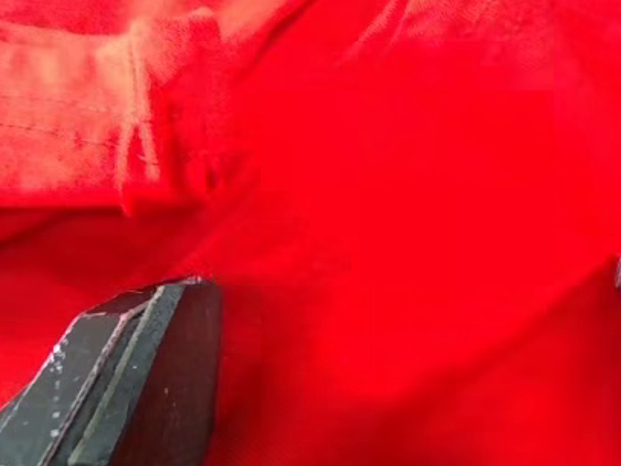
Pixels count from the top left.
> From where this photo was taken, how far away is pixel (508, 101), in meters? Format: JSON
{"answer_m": 0.099}
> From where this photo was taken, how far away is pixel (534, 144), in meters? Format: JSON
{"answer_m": 0.098}
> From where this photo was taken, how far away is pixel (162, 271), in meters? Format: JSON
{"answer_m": 0.095}
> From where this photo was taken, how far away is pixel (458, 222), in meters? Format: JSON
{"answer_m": 0.096}
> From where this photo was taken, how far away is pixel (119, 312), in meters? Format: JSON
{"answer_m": 0.074}
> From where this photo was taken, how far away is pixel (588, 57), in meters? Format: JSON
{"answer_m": 0.104}
